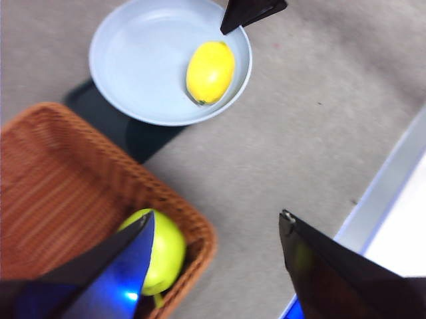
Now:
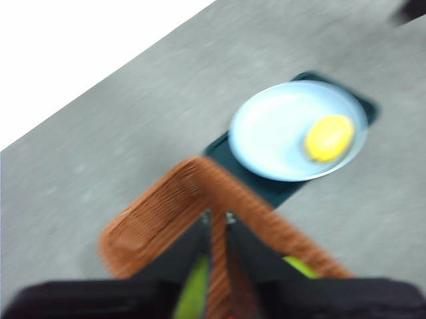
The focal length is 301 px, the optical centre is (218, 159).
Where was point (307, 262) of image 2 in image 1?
[171, 211]
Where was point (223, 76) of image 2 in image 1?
[93, 11]
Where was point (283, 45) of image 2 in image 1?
out of view
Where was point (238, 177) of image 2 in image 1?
[107, 127]
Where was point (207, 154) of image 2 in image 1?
[70, 100]
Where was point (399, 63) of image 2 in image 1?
[273, 18]
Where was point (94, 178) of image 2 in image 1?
out of view
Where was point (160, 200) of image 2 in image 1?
[4, 153]
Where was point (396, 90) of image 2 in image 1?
[268, 45]
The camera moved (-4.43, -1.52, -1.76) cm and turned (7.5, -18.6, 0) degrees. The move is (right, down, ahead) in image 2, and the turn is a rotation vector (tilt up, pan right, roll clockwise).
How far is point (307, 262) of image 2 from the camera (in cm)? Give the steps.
In image 1: (171, 211)
Lens distortion: small
Without the rotation = (171, 211) rotated by (-7.5, 18.6, 0) degrees = (270, 253)
Parallax in x = 270 - 307 = -37 px
Pixels from centre = 270 - 218 = 52 px
Depth = (focal length * move right - pixels from centre * move ahead) / parallax = (301 * (-4.43) - 52 * (-1.76)) / (-37) = (-1333.43 - (-91.52)) / (-37) = -1241.91 / (-37) = 33.6 cm
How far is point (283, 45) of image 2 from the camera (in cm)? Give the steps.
In image 1: out of view, so can't triangulate
Depth by eye ≈ 64.6 cm
